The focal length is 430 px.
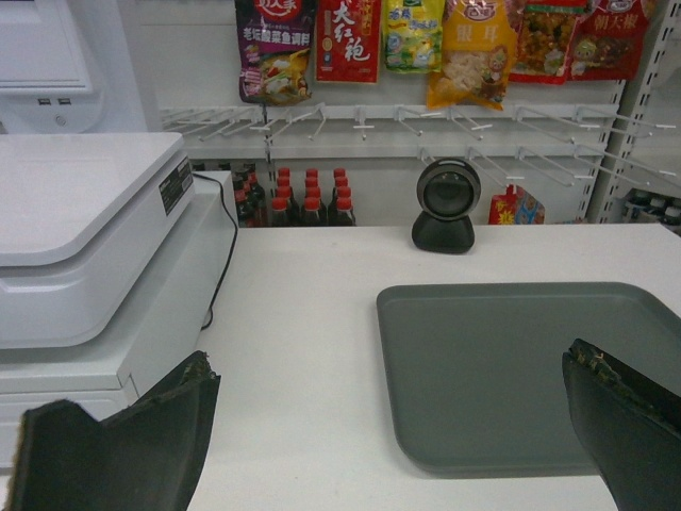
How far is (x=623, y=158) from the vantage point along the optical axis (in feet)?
3.60

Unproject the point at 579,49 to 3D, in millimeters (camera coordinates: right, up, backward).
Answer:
(510, 474, -944)

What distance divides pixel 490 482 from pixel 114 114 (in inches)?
22.21

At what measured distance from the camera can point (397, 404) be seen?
38.9 centimetres

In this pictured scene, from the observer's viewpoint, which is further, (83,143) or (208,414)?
(83,143)

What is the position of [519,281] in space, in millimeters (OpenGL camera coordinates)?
(229, -23, -572)

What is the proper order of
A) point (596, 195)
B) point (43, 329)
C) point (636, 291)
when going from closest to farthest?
point (43, 329)
point (636, 291)
point (596, 195)

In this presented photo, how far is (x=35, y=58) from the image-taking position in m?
0.46

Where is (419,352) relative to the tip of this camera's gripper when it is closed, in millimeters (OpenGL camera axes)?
(66, -70, -348)

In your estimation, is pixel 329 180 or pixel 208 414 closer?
pixel 208 414

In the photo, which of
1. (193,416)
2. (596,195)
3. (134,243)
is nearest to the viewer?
(193,416)

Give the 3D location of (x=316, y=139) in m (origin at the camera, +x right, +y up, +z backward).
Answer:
(-0.077, 0.301, -1.044)

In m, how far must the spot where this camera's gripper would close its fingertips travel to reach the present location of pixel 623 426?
0.05

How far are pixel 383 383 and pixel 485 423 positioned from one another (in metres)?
0.10

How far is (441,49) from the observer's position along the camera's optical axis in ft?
3.05

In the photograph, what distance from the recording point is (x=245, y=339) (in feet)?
1.55

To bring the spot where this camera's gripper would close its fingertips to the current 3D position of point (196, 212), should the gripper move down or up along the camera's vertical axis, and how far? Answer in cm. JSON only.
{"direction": "up", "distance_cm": 8.3}

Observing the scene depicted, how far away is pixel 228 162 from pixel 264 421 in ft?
2.66

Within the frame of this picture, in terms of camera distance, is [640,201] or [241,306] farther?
[640,201]

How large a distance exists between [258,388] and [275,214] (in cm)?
51.5

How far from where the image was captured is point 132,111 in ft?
1.74

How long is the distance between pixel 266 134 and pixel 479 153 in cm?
52.6

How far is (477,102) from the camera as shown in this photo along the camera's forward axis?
0.99m

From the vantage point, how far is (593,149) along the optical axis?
1.08 m

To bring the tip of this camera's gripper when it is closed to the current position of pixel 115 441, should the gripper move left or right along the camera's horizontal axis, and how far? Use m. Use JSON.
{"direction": "left", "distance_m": 0.047}

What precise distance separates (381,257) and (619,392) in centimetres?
54.4

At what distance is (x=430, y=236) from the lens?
63.3 cm
